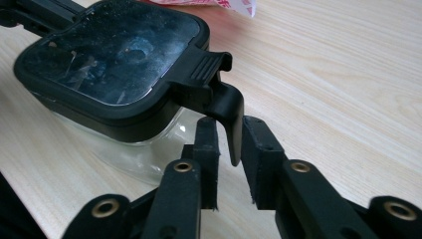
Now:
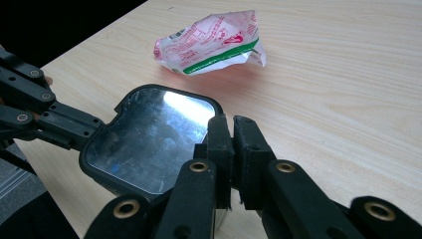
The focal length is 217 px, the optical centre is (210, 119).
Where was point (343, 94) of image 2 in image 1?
[327, 60]
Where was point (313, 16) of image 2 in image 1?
out of view
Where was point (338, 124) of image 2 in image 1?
[319, 88]
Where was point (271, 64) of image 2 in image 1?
[257, 21]
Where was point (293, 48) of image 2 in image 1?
[282, 9]
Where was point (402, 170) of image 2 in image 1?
[373, 137]
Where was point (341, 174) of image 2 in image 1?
[317, 135]
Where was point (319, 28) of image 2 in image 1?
out of view
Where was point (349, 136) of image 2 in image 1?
[329, 101]
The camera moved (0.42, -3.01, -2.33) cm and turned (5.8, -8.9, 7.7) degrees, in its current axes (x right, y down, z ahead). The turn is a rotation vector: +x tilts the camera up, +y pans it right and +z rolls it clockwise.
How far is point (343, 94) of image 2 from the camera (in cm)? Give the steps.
In image 1: (327, 60)
Lens distortion: small
Corrected for the turn = (327, 60) rotated by (-5.8, 8.9, -7.7) degrees = (362, 60)
Shift in y = 60 - 94 = -34 px
Pixels from centre = 60 - 119 = -59 px
Depth = (focal length * move down - pixels from centre * move ahead) / shift = (217 * (-3.01) - (-59) * (-2.33)) / (-34) = (-653.17 - 137.47) / (-34) = -790.64 / (-34) = 23.3 cm
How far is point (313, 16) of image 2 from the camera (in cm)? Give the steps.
In image 1: out of view, so can't triangulate
Estimated depth ≈ 34.4 cm
